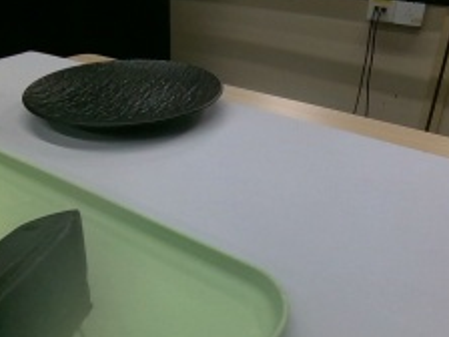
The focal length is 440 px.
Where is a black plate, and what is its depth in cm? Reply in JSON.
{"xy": [119, 93], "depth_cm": 49.5}
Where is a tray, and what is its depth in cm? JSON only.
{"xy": [129, 259], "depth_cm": 26.3}
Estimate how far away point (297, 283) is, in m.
0.255
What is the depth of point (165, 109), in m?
0.454
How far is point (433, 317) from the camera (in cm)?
23.6
